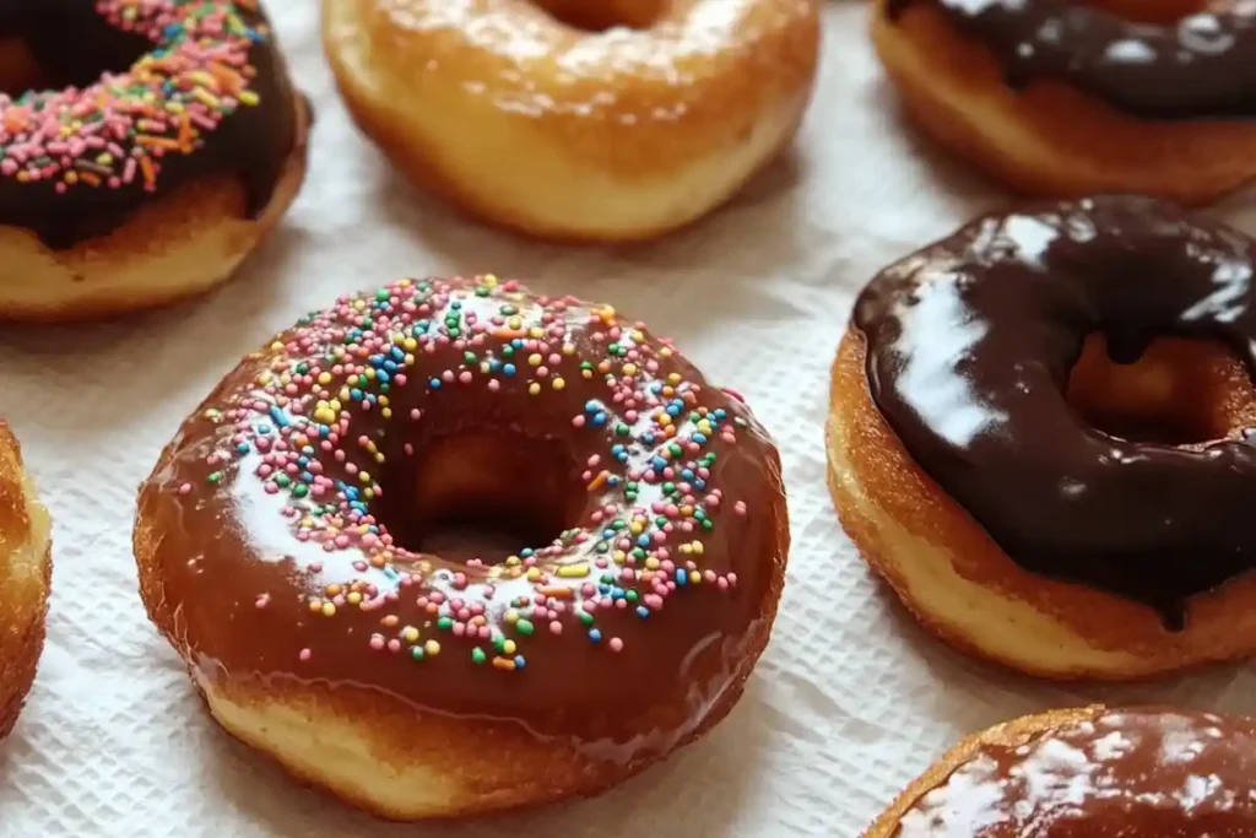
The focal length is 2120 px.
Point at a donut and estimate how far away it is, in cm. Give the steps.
Pixel: (461, 618)
Endpoints: (135, 547), (788, 542)
Size in pixels = √((788 − 135)² + (547 − 542)²) = 653 px
True size ≈ 8.8 cm
Distance = focal length × true size ÷ size in pixels = 2120 × 8.8 ÷ 653 = 28.6 cm
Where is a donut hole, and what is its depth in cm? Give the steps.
Pixel: (481, 496)
Endpoints: (378, 504), (582, 486)
Size in pixels = √((582 − 378)² + (504 − 486)²) = 205 px
True size ≈ 3.0 cm
Distance = focal length × true size ÷ size in pixels = 2120 × 3.0 ÷ 205 = 31.0 cm
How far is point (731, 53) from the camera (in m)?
0.35
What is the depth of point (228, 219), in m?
0.34
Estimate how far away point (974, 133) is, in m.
0.37
